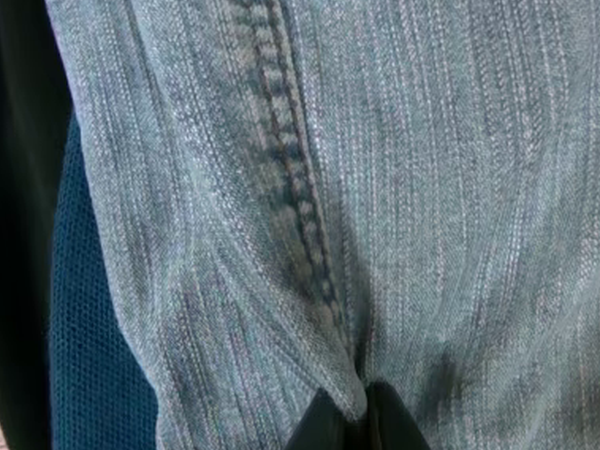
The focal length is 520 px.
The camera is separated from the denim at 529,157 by 9.2cm.
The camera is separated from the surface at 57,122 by 11.7cm.
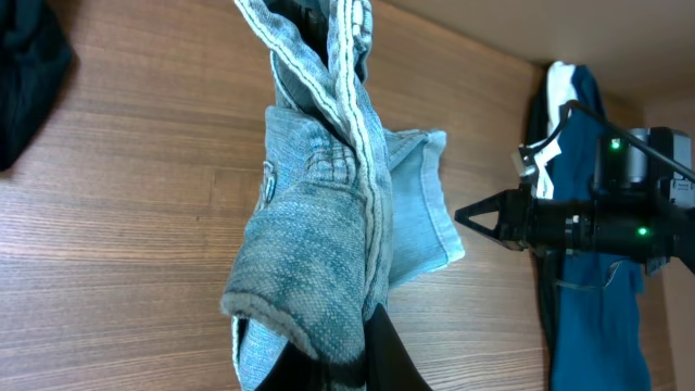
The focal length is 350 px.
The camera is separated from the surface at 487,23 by 55.6cm.
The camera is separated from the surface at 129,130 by 34.1cm.
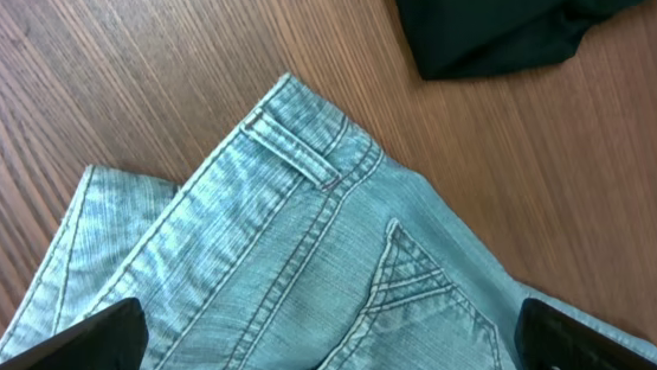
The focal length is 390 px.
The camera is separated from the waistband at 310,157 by 17.7cm.
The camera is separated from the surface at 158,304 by 15.9cm.
